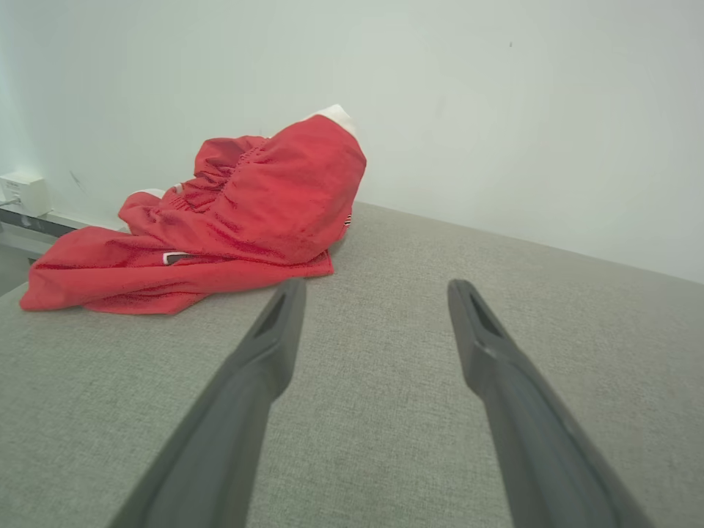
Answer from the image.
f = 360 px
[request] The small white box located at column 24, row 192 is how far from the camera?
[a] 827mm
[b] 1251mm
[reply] [a] 827mm
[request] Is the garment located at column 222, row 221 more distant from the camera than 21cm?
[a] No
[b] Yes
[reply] [b] Yes
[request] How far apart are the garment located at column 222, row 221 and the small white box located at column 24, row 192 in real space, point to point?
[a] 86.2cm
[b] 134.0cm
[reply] [a] 86.2cm
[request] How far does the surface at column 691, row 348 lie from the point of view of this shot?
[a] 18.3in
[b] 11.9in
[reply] [b] 11.9in
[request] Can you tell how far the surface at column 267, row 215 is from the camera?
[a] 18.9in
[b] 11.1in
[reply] [b] 11.1in
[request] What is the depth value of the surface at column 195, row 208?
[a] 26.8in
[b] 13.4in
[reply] [b] 13.4in
